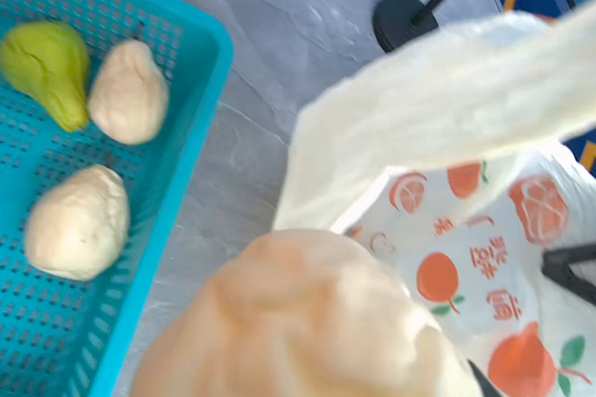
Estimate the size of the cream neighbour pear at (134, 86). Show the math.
True size ≈ 8.3 cm
Edge pixels: (114, 139), (149, 48)
Apparent size = √((149 − 114)² + (139 − 48)²) = 97 px
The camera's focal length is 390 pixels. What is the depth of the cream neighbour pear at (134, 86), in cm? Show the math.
Distance = focal length × true size / apparent size = 390 × 8.3 / 97 = 33.4 cm
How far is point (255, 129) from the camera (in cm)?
45.0
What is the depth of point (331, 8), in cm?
55.3
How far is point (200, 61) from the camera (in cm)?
37.1
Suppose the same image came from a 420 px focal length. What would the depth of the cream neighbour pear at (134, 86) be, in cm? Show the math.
Distance = focal length × true size / apparent size = 420 × 8.3 / 97 = 35.9 cm
